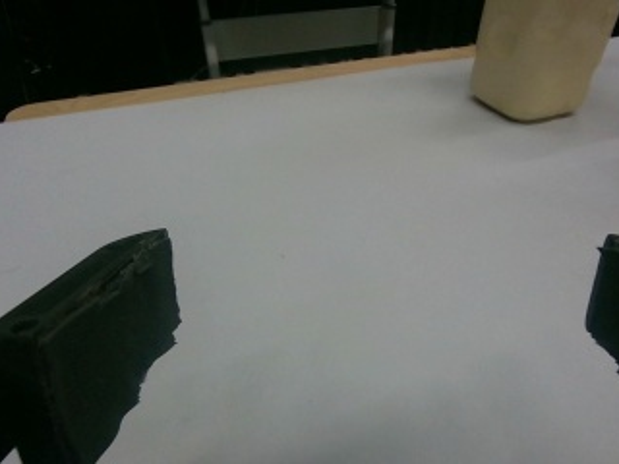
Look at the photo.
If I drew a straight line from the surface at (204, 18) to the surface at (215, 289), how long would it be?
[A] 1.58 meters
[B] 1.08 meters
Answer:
[A]
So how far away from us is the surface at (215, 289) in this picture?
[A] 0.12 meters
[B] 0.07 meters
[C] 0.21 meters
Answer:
[C]
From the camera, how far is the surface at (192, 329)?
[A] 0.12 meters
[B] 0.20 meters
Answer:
[B]
